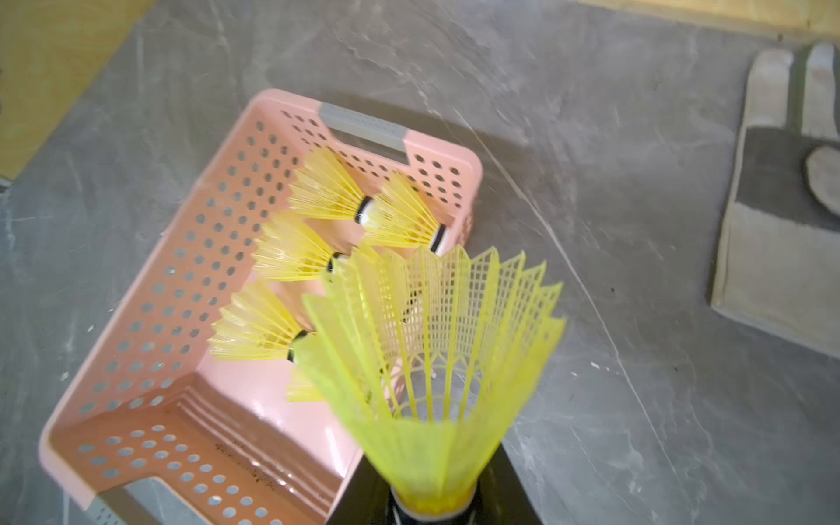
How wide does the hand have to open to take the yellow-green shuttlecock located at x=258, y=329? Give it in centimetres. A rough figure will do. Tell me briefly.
Just about 7 cm.
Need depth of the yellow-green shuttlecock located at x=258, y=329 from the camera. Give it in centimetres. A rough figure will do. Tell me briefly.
About 25 cm.
